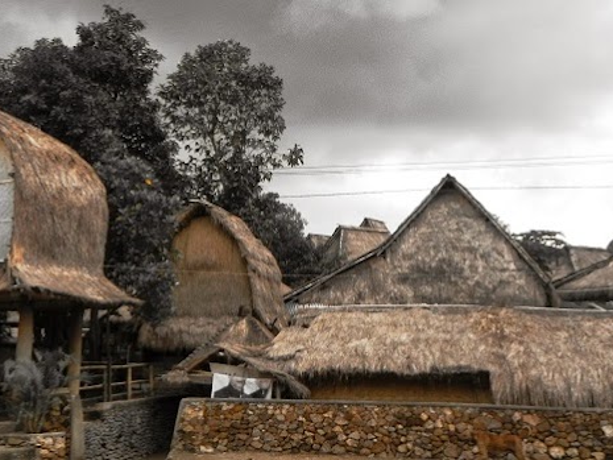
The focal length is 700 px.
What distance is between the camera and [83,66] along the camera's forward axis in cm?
2084

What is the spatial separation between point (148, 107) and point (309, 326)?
32.7ft

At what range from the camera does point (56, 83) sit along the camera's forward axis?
779 inches

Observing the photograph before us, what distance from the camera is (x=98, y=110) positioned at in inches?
779

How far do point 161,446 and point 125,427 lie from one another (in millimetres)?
2313

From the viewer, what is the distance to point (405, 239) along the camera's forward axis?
1628cm

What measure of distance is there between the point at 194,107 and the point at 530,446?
16178 mm

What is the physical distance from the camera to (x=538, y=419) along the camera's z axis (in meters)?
11.9

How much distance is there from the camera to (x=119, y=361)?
62.5 ft

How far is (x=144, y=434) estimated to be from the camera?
55.6 ft

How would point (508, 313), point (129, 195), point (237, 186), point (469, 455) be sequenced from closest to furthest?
point (469, 455) < point (508, 313) < point (129, 195) < point (237, 186)

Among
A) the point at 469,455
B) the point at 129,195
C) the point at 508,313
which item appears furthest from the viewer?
the point at 129,195

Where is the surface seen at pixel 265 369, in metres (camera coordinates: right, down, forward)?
(-0.78, 2.68, 13.48)

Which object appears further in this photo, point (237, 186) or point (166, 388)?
point (237, 186)

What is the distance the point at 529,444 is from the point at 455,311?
11.0ft

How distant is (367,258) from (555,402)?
5.29 metres

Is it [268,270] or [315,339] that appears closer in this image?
[315,339]

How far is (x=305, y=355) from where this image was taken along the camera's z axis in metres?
13.9

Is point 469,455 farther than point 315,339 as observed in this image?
No

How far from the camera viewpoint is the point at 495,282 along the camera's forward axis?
51.2ft

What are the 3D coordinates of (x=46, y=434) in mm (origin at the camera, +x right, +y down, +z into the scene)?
(-4621, 3636, 12554)

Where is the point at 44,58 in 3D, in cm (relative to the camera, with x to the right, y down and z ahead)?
(-743, -485, 1997)

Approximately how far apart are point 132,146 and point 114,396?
8198mm
